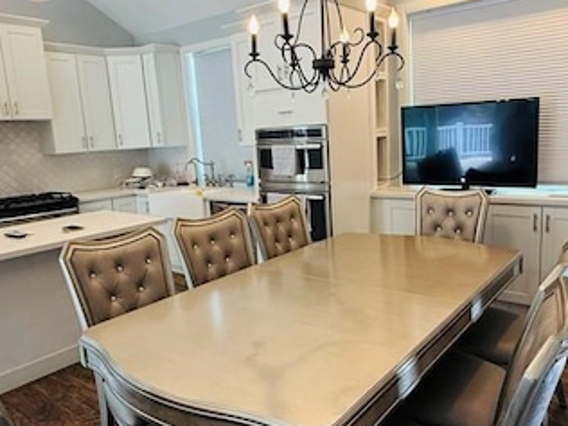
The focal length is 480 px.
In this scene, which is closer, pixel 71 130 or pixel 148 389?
pixel 148 389

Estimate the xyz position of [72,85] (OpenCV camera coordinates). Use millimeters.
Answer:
(-2270, -1392, 5332)

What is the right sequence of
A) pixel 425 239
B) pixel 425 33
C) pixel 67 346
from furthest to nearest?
pixel 425 33 → pixel 67 346 → pixel 425 239

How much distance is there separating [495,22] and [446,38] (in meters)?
0.41

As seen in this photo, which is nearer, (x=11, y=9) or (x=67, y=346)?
(x=67, y=346)

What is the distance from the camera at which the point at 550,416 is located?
233 cm

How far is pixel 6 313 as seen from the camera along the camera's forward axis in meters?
3.04

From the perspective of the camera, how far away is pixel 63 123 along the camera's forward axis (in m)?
5.28

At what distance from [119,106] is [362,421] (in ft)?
17.2

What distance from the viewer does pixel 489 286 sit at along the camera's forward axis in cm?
197

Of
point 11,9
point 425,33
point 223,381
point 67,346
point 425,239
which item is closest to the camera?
point 223,381

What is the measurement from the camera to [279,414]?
1164mm

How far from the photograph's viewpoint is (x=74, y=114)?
211 inches

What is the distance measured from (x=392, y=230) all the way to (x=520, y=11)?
6.55ft

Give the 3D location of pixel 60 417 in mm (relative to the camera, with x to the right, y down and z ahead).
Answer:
(-1217, 1125, 2728)

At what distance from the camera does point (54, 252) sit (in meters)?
3.20

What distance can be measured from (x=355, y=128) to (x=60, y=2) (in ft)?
12.4

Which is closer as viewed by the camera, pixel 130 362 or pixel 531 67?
pixel 130 362

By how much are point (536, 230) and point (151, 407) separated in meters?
2.93

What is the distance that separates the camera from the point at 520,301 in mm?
3514

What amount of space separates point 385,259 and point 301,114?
1.90 m

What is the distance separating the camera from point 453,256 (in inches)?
94.0

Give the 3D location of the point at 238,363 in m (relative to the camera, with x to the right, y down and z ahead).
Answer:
(-0.13, 0.45, 1.44)
